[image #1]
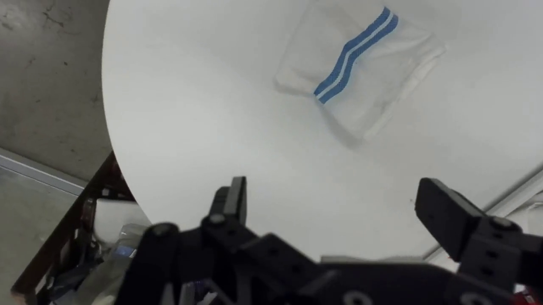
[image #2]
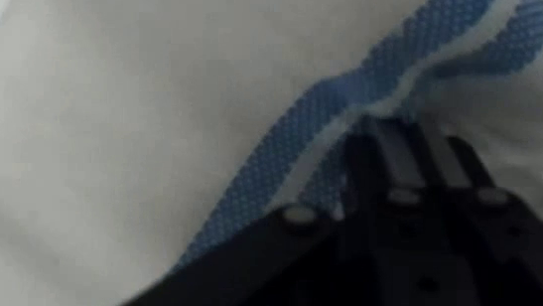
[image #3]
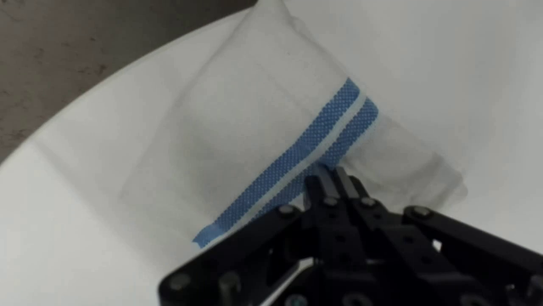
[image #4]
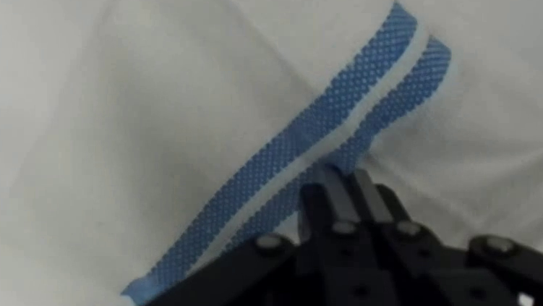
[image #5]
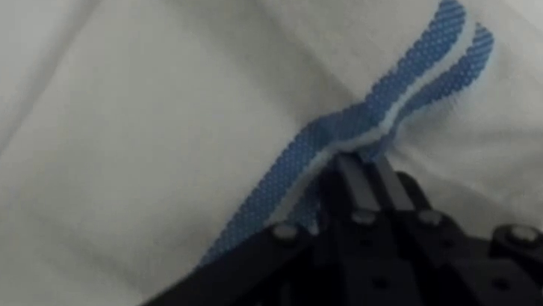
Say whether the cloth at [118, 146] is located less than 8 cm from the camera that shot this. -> Nope
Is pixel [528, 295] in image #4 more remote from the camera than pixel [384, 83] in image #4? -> Nope
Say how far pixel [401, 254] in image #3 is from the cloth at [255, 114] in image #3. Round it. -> About 10 cm, straight-line.
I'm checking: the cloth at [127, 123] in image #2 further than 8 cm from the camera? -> Yep
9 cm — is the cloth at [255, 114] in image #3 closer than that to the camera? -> Nope
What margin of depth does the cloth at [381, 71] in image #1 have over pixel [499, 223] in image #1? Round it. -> Depth difference is 28 cm.
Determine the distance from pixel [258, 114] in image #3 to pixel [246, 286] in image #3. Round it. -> Roughly 9 cm.
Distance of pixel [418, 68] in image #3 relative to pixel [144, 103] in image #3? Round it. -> Straight line: 17 cm.
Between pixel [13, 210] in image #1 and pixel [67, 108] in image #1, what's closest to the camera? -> Closer: pixel [67, 108] in image #1
